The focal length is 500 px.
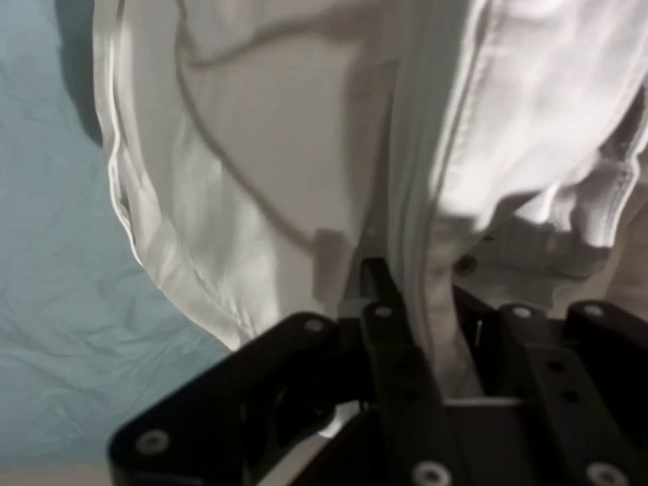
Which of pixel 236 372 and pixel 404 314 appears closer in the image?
pixel 236 372

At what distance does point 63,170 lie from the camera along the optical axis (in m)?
0.520

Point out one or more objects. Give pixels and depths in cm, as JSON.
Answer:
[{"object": "waistband", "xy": [420, 227], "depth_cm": 13.0}]

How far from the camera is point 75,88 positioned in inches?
18.49

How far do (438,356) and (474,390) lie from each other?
0.011 meters

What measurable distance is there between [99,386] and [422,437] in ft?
2.718

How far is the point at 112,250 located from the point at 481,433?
1.977ft

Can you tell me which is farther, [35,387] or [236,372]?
[35,387]

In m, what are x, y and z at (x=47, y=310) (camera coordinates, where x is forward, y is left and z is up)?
(0.643, 0.364, -0.088)

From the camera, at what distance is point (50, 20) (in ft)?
1.391

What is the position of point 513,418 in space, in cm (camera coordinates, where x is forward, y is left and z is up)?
(8.9, -3.4, -3.1)

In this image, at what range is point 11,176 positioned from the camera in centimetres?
50.4

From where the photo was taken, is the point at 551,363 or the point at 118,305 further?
the point at 118,305

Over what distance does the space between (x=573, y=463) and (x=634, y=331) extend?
55mm

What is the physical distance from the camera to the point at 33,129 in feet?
1.578

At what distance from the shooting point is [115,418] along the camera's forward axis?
0.862 metres

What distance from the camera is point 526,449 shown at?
3.29 inches

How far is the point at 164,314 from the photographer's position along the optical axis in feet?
2.393
